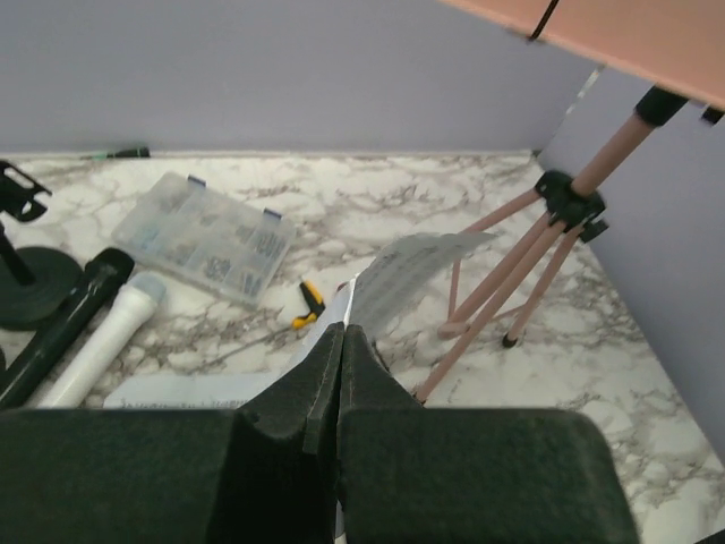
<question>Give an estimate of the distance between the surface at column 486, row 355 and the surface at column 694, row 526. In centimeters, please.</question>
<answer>Around 35.0 cm.</answer>
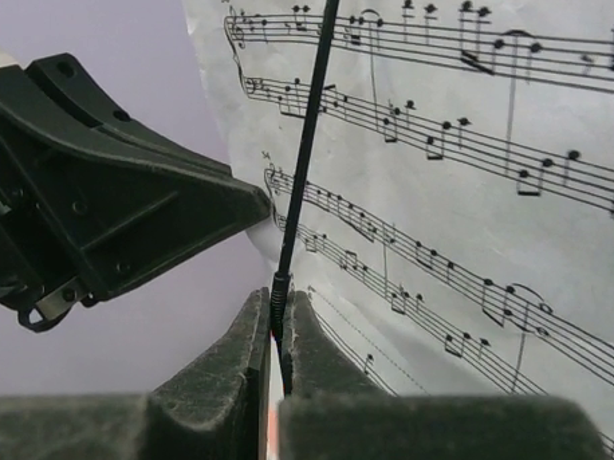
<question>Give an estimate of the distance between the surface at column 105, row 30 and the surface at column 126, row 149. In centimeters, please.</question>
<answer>Around 61.3 cm.</answer>
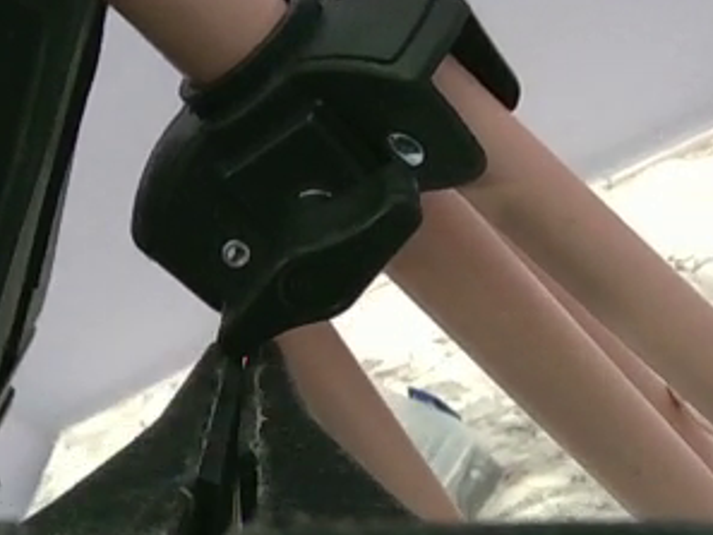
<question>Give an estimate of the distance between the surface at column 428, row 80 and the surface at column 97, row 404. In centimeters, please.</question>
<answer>Around 83.5 cm.</answer>
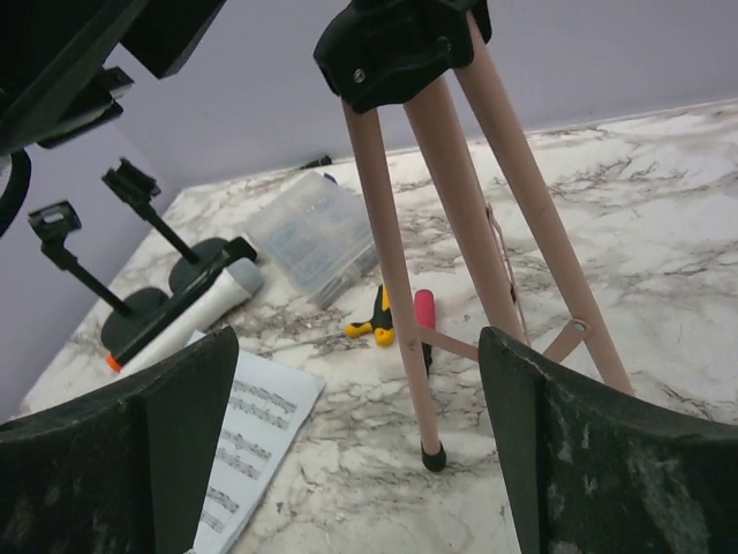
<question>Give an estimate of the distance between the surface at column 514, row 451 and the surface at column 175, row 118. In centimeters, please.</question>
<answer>Around 84.4 cm.</answer>
